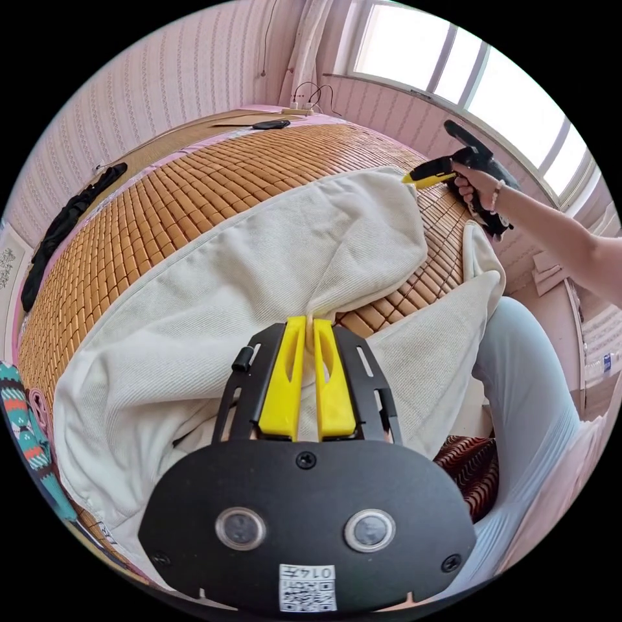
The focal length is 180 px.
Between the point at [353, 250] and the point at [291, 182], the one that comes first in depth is the point at [353, 250].
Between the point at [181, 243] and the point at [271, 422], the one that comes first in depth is the point at [271, 422].
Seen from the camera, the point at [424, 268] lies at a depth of 26.8 centimeters.
